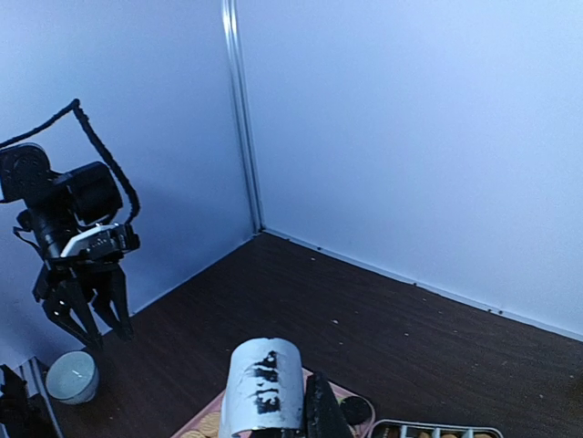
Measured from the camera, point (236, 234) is 34.9 inches away.
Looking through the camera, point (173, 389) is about 17.5 inches away.
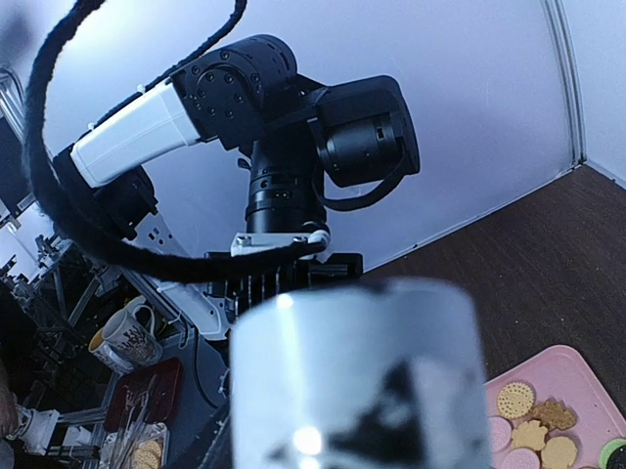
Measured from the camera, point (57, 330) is 96.4 inches away.
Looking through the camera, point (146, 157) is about 10.1 inches away.
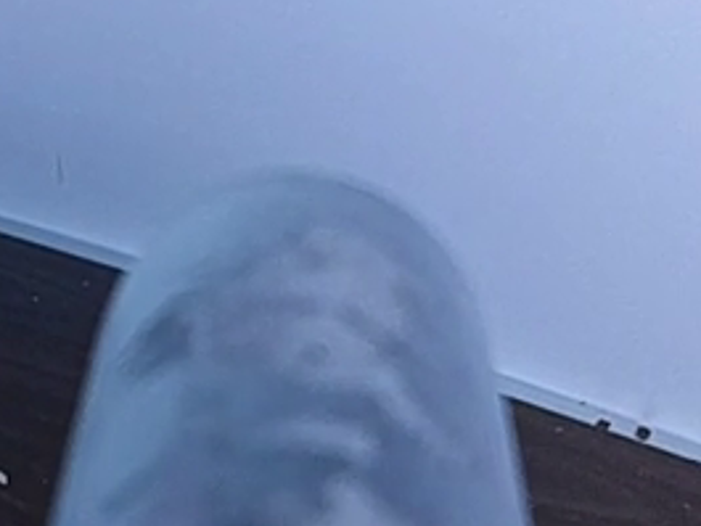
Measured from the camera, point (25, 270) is 20.4 inches away.
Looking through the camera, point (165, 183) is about 20.9 inches away.
